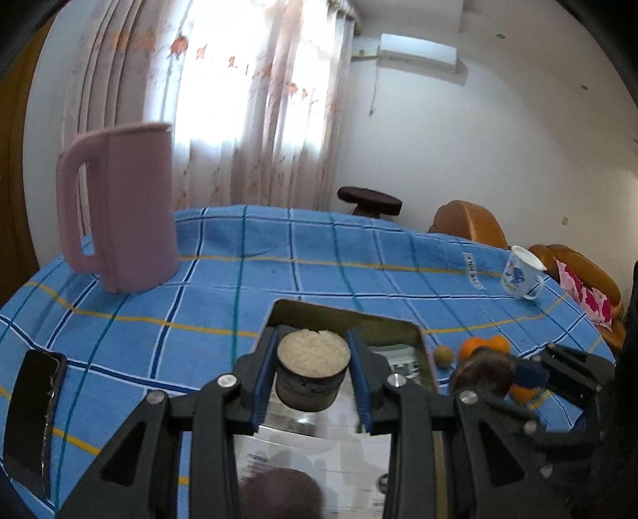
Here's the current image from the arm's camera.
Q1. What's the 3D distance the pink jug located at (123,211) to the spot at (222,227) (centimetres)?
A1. 18.4 cm

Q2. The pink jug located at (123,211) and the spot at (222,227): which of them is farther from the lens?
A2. The spot at (222,227)

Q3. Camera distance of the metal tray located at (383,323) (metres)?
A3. 0.230 m

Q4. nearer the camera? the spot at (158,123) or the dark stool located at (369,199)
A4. The spot at (158,123)

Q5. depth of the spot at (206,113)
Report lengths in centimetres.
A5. 88.0 cm

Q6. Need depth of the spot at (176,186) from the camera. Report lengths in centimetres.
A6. 89.8 cm

